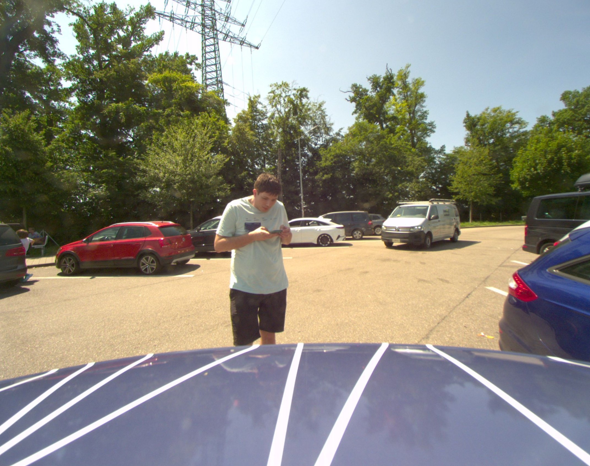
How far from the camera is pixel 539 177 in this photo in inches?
935

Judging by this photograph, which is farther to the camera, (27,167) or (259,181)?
(259,181)

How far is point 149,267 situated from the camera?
7017 mm

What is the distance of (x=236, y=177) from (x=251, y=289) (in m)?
22.4

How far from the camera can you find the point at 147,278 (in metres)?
6.92

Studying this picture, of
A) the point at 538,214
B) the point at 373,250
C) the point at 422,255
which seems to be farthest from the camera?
the point at 373,250

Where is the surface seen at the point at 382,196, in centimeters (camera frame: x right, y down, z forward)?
(922, -380, 2583)

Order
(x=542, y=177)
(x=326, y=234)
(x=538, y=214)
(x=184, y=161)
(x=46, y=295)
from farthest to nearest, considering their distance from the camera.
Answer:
(x=542, y=177) → (x=184, y=161) → (x=326, y=234) → (x=538, y=214) → (x=46, y=295)

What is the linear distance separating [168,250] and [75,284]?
2.44m

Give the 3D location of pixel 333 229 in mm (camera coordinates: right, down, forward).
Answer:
(1871, -201, 11953)

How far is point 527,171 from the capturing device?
78.5 feet

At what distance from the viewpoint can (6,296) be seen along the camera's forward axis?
614 cm

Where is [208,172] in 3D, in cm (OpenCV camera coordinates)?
(-560, -399, 1634)

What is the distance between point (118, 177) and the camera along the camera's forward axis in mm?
19798

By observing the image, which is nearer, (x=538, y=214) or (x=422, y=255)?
(x=538, y=214)

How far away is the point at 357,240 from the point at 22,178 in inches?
655

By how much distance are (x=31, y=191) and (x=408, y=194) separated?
101 feet

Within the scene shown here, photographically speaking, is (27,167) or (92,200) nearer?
(27,167)

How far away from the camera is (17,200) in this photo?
38.8ft

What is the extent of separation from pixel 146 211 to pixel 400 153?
87.3 ft

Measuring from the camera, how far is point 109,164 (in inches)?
817

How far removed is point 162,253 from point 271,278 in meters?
6.08

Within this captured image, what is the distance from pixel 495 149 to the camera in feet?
108
